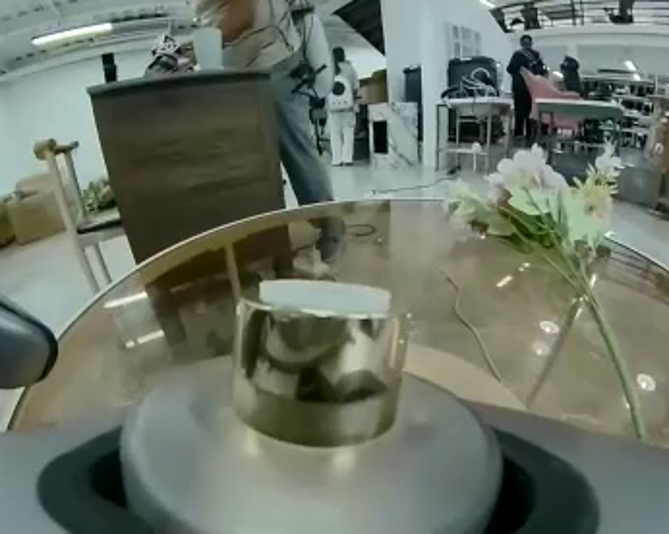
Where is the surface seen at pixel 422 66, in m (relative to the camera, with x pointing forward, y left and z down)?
(2.976, -1.079, -2.337)

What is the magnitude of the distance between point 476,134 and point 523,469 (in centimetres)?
361.8

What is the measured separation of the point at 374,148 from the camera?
3.55 metres

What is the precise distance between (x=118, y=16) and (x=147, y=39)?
63.3 cm

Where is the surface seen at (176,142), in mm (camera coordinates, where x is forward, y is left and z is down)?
(629, 390, -311)

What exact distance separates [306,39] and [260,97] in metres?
0.51

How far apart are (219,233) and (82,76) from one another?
577.2 centimetres

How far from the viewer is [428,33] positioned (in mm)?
2727

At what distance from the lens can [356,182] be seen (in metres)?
2.72

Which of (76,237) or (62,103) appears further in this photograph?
(62,103)

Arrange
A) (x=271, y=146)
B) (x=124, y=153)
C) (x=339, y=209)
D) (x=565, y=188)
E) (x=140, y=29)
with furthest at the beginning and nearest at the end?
(x=140, y=29), (x=271, y=146), (x=124, y=153), (x=339, y=209), (x=565, y=188)

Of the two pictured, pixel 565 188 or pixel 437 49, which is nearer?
pixel 565 188

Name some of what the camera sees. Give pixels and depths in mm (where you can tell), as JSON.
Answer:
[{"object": "gold knob", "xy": [319, 368]}, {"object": "wooden chair", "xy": [99, 225], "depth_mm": 674}]

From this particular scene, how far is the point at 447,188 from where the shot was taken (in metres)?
2.36

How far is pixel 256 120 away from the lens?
0.72 meters

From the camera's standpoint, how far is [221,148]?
0.70 m

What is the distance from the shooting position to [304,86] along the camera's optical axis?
39.63 inches

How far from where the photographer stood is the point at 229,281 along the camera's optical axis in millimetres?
423
